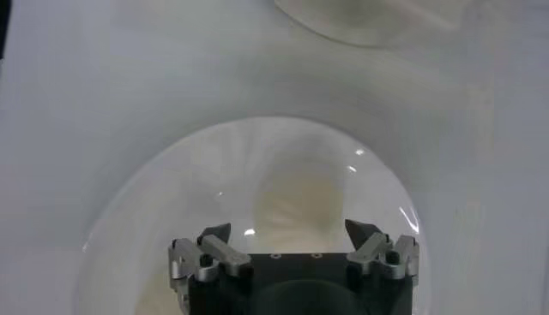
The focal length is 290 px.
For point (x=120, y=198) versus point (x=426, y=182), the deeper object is point (x=426, y=182).
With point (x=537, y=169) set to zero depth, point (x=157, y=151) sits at -10.3 centimetres.
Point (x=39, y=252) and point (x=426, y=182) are 35.8 centimetres apart.
